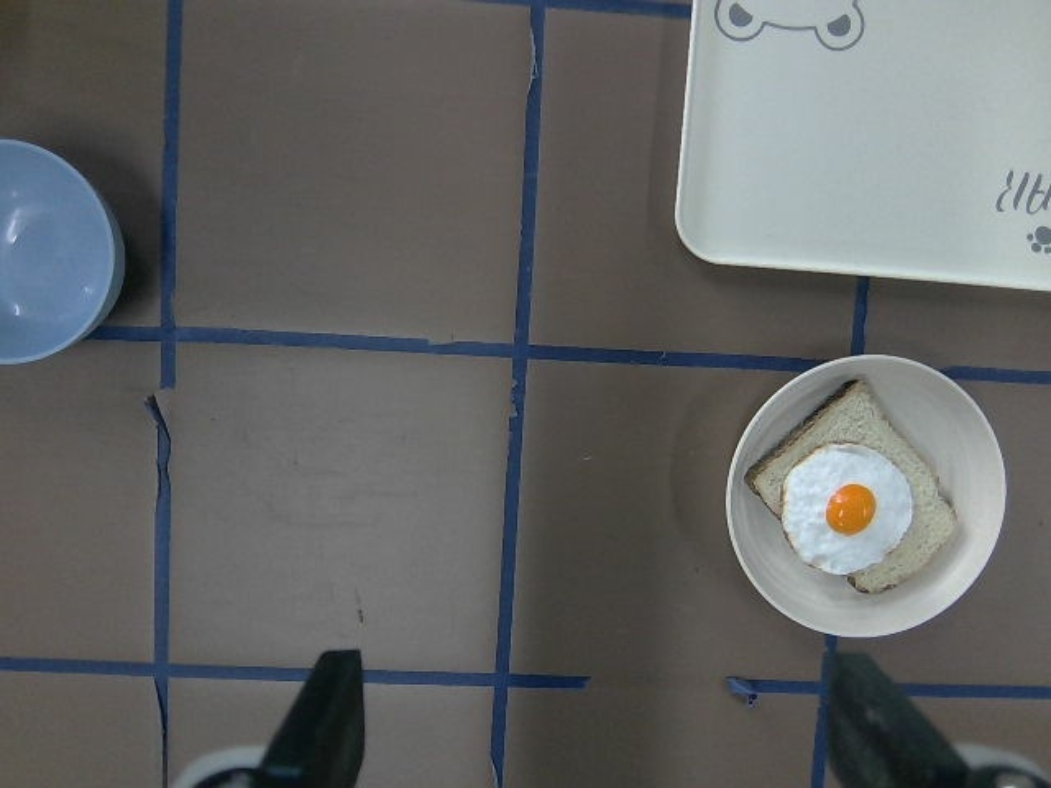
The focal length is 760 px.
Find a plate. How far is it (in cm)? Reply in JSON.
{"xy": [928, 409], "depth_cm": 53.6}
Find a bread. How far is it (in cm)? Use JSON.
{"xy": [848, 417], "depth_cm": 52.8}
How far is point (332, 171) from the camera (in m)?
0.517
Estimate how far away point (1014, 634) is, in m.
0.568
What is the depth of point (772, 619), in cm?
55.7
